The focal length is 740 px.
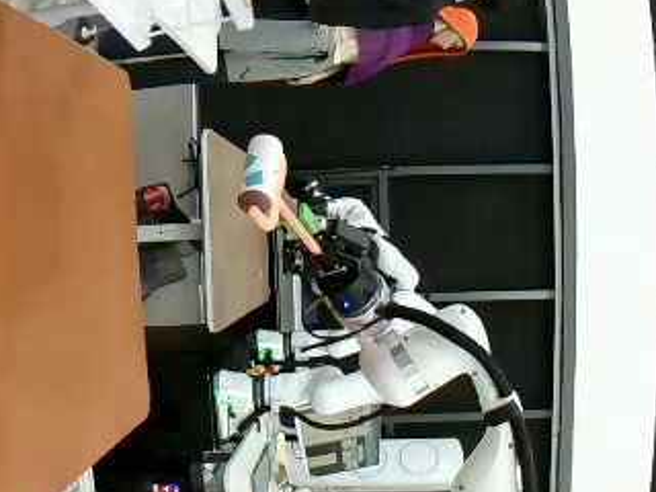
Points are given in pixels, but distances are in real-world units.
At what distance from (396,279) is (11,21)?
62.3 centimetres

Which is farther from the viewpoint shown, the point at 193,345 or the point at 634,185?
the point at 634,185

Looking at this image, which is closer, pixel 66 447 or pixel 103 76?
pixel 66 447

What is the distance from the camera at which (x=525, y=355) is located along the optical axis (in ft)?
12.014

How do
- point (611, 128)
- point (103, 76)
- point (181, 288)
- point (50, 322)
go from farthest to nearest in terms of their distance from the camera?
point (611, 128)
point (181, 288)
point (103, 76)
point (50, 322)

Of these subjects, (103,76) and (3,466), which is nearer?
(3,466)

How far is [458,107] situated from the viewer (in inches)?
141.46

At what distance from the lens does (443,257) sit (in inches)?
144.08

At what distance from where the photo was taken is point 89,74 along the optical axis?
41.34 inches

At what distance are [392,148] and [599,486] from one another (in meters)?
1.994

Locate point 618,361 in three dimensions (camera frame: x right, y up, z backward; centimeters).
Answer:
(141.3, -54.3, -339.8)

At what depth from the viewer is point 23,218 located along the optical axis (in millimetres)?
820

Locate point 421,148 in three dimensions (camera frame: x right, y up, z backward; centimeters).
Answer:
(45.5, 48.2, -361.9)

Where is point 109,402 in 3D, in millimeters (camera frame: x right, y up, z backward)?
(-327, -229, -1060)

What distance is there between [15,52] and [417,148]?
9.653ft

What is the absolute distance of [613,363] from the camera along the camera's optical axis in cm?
340.1

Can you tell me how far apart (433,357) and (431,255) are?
267.8 cm

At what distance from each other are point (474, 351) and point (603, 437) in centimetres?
281.5

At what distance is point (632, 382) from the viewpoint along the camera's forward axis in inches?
133.84

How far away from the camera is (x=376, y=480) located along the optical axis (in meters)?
3.256

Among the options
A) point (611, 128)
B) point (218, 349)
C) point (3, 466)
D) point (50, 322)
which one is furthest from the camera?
point (611, 128)

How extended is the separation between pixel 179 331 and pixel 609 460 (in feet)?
8.005

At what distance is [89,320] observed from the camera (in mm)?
1010
